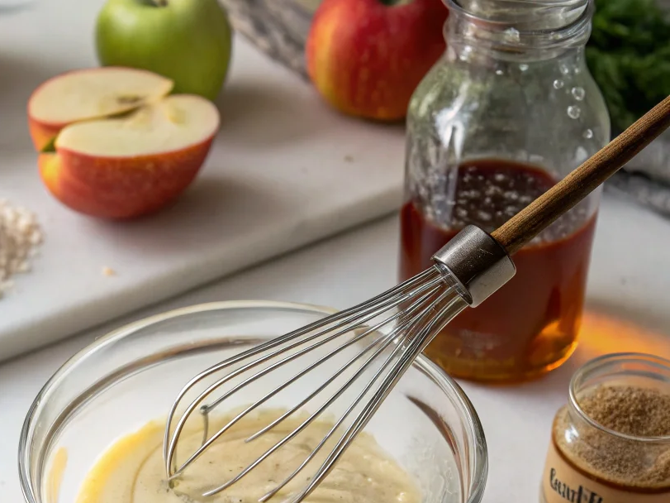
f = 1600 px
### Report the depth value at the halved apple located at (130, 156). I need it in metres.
0.684

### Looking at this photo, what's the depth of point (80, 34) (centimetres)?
88.6

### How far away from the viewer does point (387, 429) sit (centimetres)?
59.3

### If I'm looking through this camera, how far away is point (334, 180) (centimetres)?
74.8

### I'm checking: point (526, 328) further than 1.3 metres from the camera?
No.

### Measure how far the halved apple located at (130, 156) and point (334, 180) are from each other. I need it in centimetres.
11.1

